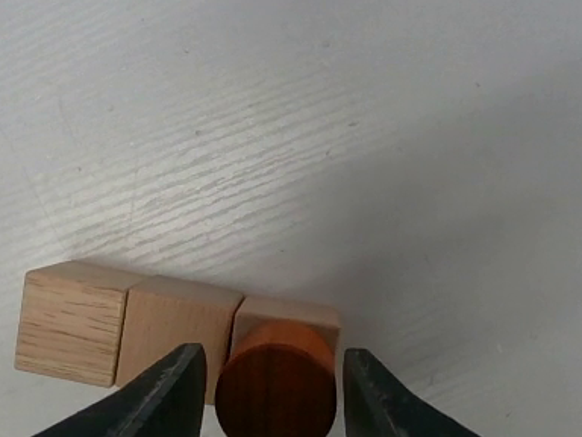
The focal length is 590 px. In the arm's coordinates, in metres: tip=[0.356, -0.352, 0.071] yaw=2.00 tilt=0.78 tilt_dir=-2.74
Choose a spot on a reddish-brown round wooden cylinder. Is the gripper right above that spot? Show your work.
Reddish-brown round wooden cylinder: at (276, 401)
Going straight down, the gripper lands at: (273, 359)
Gap right in the image ≈ 0.001 m
Gap up in the image ≈ -0.007 m
Image right, in the arm's axes = (cos(yaw), sin(yaw)) = (cos(2.00), sin(2.00)) = (-0.416, 0.909)
Image up, in the arm's axes = (-sin(yaw), cos(yaw)) = (-0.909, -0.416)
Move = gap right × image right + gap up × image up = 0.001 × (-0.416, 0.909) + (-0.007) × (-0.909, -0.416) = (0.006, 0.004) m
Goal = tip + move = (0.356, -0.352) + (0.006, 0.004) = (0.362, -0.348) m
Length of the move = √(0.006² + 0.004²) = 0.007 m
Lined up (within 0.02 m)? 0.007 < 0.02, so yes
